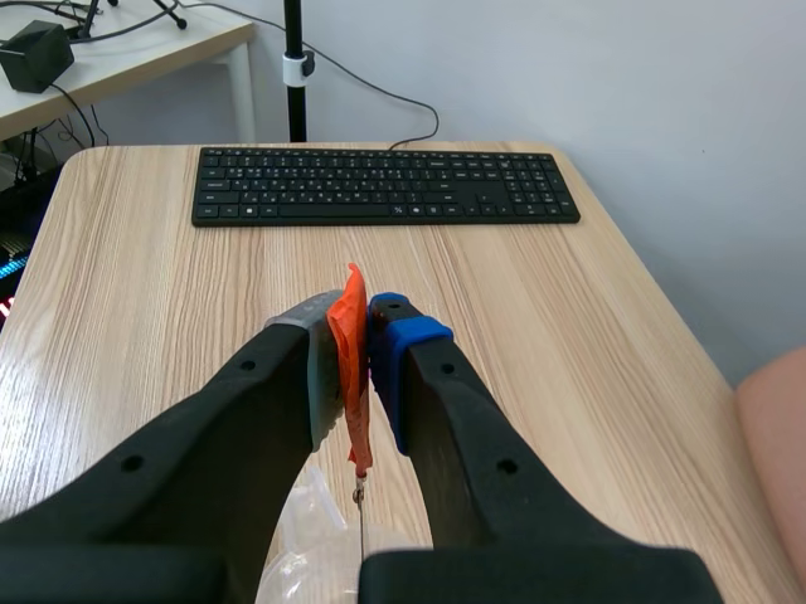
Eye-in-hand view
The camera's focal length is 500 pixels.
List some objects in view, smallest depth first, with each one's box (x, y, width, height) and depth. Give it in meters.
clear plastic bag: [256, 467, 157, 137], 0.306 m
black keyboard: [193, 147, 388, 79], 0.505 m
black box: [0, 20, 74, 73], 0.569 m
black metal pole: [285, 0, 22, 142], 0.605 m

